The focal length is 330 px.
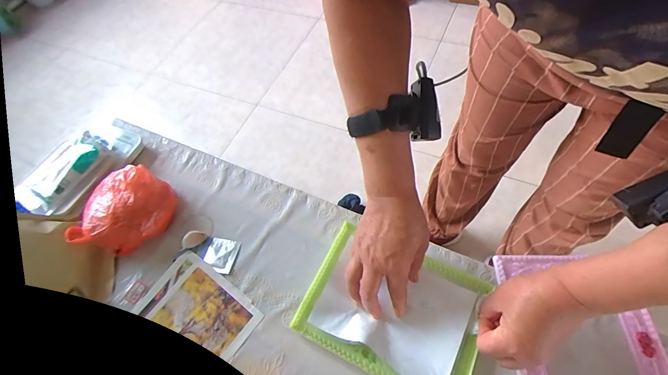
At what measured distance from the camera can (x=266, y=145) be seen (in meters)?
1.272

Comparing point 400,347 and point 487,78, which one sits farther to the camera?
point 487,78

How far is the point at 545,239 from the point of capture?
2.223 feet

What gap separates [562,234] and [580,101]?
1.036 feet

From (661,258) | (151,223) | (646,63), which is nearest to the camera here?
(646,63)

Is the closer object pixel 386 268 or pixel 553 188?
pixel 386 268

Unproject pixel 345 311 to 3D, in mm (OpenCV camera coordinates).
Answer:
(15, 158, 421)

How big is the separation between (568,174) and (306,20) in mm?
1394

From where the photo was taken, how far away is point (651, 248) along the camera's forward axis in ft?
0.855

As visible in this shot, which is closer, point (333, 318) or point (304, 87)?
point (333, 318)

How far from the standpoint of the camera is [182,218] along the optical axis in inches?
20.65

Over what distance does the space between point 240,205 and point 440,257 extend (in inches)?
12.26

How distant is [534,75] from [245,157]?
39.99 inches

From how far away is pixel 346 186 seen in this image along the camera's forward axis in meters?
1.130

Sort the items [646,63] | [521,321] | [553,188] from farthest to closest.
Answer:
1. [553,188]
2. [521,321]
3. [646,63]

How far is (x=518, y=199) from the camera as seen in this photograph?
1008 mm

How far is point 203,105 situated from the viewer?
56.29 inches

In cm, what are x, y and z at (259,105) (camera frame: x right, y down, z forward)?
(-30.6, -33.4, 135.5)

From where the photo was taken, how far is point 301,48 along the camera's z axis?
4.907ft

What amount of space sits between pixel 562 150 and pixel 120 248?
732 millimetres

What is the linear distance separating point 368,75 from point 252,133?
103.3 cm

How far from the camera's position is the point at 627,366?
362mm

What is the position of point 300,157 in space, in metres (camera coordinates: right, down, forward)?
(-0.124, -0.111, 1.232)
